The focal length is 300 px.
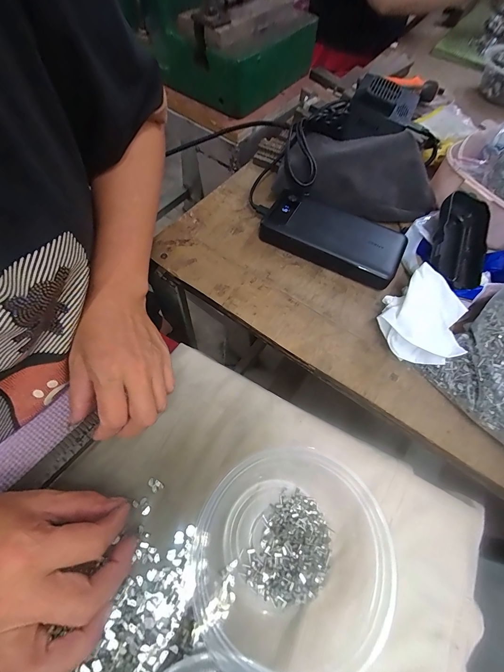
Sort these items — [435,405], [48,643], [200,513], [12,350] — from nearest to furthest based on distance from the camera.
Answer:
[48,643] → [12,350] → [200,513] → [435,405]

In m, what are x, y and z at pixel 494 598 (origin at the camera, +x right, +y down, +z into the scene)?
(0.296, 0.321, 0.364)

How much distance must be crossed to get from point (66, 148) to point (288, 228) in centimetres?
20.9

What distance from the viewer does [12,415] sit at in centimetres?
25.6

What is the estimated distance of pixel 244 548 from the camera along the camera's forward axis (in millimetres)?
240

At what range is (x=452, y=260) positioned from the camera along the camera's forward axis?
0.372 metres

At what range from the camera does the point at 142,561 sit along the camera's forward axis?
8.93 inches

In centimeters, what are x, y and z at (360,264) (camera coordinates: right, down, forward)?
(11.4, -7.5, 31.4)

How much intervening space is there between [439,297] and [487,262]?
0.081 m

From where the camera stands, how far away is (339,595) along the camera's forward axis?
23.1 cm

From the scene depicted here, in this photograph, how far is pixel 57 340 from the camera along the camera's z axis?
23.8 cm

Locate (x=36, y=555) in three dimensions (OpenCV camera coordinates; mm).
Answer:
(-123, 125, 170)

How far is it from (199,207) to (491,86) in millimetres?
571

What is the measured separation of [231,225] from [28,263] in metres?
0.228

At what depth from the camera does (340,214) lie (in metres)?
0.344

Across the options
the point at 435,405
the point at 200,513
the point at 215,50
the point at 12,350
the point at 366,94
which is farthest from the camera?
the point at 215,50

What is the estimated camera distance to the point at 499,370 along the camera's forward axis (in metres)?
0.244

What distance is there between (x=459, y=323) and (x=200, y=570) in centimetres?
33.8

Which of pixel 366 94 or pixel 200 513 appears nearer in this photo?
pixel 200 513

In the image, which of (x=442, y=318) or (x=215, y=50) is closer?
(x=442, y=318)

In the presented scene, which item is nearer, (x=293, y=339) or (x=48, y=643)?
(x=48, y=643)

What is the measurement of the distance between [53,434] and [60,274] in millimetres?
156

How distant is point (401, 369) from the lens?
28.9 cm
